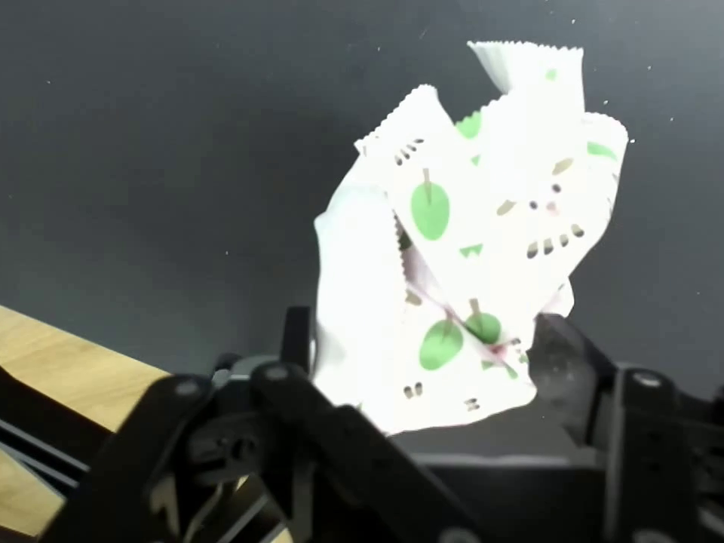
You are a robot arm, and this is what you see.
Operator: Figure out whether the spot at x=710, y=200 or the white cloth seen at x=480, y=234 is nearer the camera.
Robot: the white cloth seen at x=480, y=234
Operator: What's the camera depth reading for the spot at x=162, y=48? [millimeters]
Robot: 357 millimeters
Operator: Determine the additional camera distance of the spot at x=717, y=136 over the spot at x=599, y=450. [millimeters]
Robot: 255 millimeters
